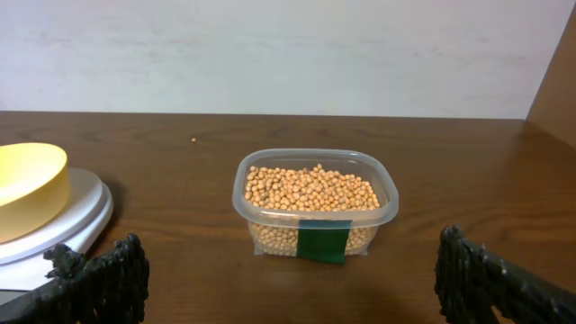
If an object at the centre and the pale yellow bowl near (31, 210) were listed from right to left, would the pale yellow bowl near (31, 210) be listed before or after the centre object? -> after
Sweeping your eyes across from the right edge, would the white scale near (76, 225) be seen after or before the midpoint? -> after
